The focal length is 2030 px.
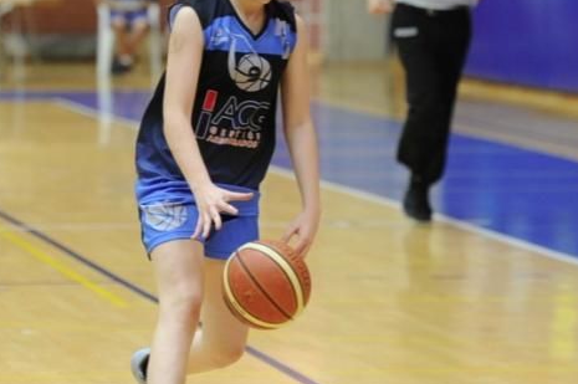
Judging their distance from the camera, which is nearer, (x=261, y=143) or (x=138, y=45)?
(x=261, y=143)

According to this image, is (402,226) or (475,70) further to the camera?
(475,70)

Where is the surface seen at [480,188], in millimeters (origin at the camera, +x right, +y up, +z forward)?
(1239, 25, 13215)

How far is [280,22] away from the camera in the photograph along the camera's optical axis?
5.93 m

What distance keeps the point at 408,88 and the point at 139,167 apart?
5.60 m

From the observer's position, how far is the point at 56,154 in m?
14.9

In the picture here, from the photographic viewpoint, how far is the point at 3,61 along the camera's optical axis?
81.5 feet

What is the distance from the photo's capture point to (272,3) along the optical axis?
19.7 ft

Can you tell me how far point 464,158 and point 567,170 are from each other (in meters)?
1.01

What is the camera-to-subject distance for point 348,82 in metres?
22.7

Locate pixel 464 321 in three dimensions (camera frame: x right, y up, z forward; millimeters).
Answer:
(730, -539, 8528)

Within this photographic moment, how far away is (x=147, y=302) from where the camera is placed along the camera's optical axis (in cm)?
887

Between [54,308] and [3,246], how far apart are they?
1830mm

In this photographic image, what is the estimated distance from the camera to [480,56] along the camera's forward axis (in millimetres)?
22841

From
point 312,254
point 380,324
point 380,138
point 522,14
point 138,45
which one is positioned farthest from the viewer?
point 138,45

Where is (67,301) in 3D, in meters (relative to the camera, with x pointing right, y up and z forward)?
(-0.97, -0.48, 8.90)

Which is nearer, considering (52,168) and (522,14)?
(52,168)

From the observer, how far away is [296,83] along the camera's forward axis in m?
5.97

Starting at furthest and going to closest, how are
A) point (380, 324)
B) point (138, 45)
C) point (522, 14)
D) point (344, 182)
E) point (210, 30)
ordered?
point (138, 45) → point (522, 14) → point (344, 182) → point (380, 324) → point (210, 30)

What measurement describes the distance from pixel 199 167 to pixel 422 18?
19.2ft

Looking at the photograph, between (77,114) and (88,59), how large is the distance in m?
9.16

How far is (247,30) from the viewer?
19.2 feet

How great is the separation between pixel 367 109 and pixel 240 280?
44.8ft
